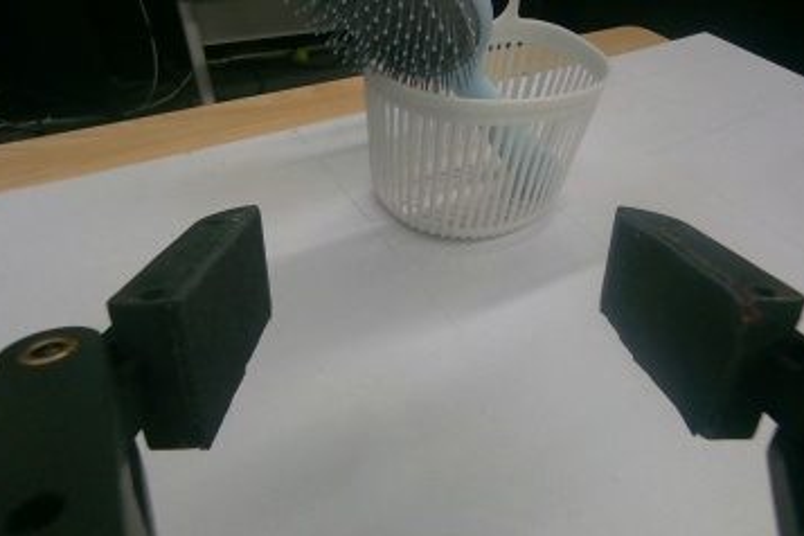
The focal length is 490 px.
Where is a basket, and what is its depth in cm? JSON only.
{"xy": [471, 156], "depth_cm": 25.0}
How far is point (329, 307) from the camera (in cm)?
25.7
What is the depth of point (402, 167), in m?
0.271
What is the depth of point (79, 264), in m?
0.264
